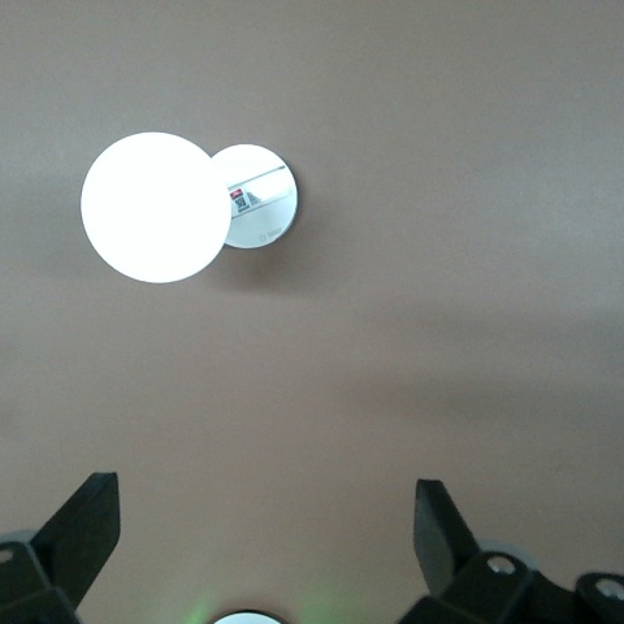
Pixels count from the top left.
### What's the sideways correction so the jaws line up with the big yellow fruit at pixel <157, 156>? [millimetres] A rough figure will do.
Can't see any big yellow fruit

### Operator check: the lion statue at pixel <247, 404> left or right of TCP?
No lion statue in this image

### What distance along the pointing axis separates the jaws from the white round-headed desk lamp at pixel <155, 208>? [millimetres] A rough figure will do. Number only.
246

